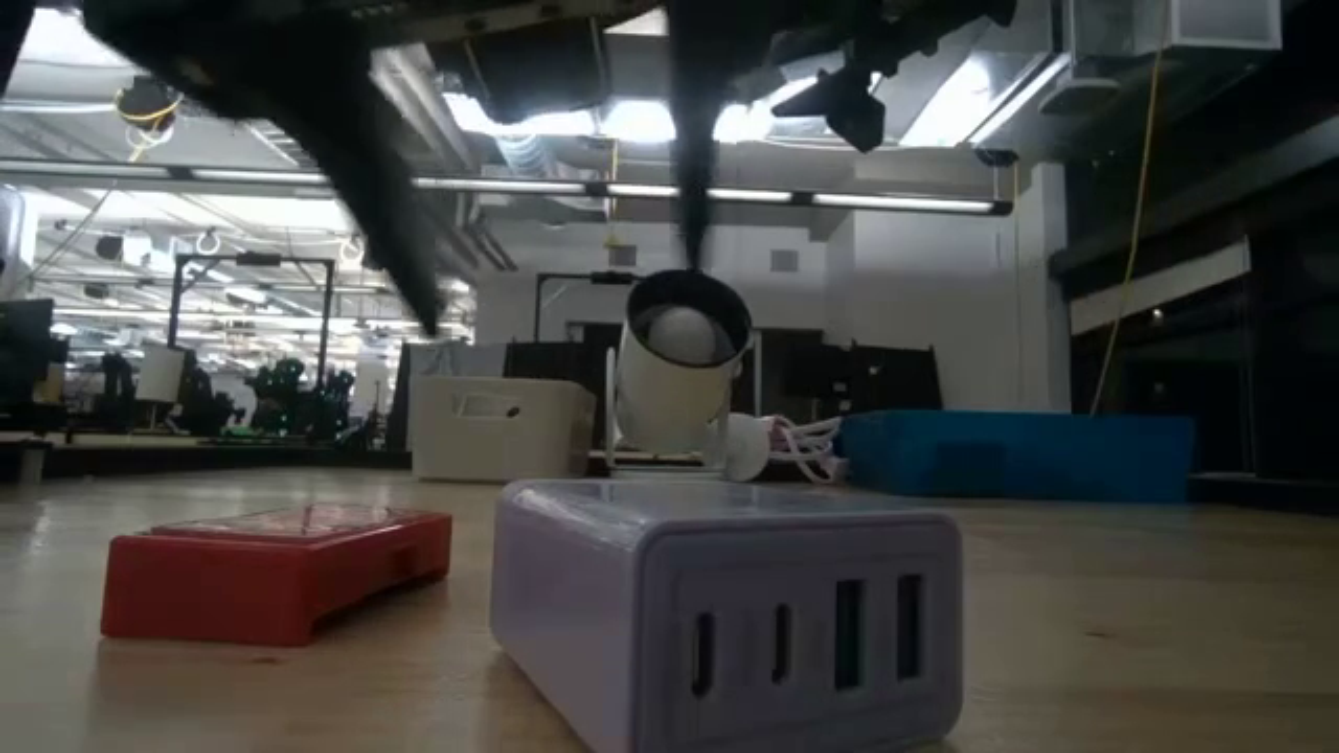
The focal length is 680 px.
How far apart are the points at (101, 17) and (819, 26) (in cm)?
17.8
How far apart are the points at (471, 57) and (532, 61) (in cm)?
2.0
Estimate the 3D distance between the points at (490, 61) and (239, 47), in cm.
9.4
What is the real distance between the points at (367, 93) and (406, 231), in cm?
3.7
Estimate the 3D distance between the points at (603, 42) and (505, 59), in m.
0.03
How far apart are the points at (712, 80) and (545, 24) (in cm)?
9.3
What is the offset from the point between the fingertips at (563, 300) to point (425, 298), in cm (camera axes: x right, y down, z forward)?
-3.3, 0.0, -0.6
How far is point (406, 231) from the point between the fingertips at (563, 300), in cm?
4.1
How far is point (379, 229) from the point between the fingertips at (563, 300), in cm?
4.6
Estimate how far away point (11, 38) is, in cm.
34.7
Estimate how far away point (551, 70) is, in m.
0.24
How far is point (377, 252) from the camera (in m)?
0.16
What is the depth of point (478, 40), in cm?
22.1
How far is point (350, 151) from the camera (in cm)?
15.5
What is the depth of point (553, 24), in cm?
22.0
